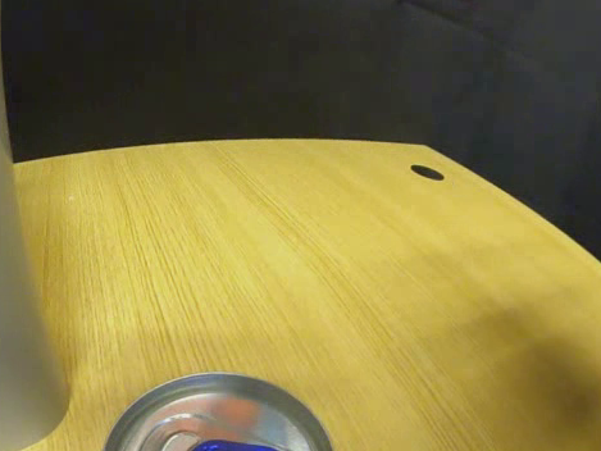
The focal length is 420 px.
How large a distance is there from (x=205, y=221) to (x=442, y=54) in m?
0.57

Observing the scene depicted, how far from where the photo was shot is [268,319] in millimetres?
277

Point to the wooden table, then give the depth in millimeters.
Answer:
(360,282), 338 millimeters

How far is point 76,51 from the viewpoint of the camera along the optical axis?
40.6 cm

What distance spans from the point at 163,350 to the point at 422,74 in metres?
0.67

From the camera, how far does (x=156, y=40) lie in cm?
44.7

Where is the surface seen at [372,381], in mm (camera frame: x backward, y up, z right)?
(-241, -108, 49)

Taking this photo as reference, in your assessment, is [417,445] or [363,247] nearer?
[417,445]

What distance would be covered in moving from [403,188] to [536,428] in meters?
0.39

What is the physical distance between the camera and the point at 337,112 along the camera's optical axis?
0.66 m

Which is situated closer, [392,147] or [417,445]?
[417,445]

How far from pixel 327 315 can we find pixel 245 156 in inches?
13.22

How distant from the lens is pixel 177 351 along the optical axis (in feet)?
0.77

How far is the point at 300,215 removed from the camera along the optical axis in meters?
0.43

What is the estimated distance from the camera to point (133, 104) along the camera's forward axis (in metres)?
0.50

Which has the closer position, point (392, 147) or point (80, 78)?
point (80, 78)

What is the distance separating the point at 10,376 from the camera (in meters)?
0.14

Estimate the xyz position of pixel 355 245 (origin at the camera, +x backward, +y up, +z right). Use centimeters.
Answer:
(-39.3, -2.0, 5.3)
